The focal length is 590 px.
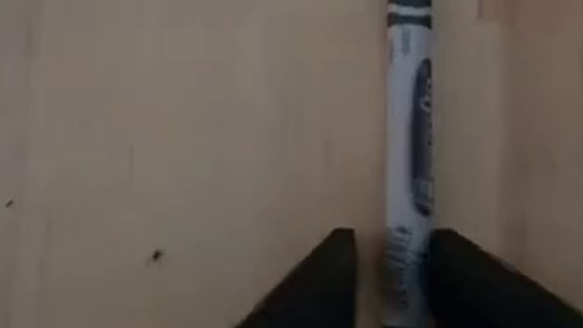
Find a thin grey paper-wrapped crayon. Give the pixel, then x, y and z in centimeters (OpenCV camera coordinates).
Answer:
(409, 137), at (2.0, -0.4, 9.9)

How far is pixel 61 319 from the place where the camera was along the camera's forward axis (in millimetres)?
108

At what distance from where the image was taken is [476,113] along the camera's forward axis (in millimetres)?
101

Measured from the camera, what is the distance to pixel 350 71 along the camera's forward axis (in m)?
0.104

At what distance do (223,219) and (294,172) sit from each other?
0.015 meters

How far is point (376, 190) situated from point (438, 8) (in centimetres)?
3.4

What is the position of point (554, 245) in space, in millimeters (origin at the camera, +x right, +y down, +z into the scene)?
(45, 14, 98)

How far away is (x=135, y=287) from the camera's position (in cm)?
10.6

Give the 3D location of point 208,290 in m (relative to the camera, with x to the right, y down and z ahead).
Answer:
(-0.014, 0.022, 0.105)

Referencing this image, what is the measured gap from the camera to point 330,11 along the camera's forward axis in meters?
0.106

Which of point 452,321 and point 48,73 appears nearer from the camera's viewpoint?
point 452,321

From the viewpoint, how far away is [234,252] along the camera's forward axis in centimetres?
10.5

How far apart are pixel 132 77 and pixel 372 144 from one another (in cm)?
4.5

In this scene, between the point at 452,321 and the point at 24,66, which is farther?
the point at 24,66

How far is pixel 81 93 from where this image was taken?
0.110 metres

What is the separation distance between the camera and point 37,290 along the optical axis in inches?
4.28
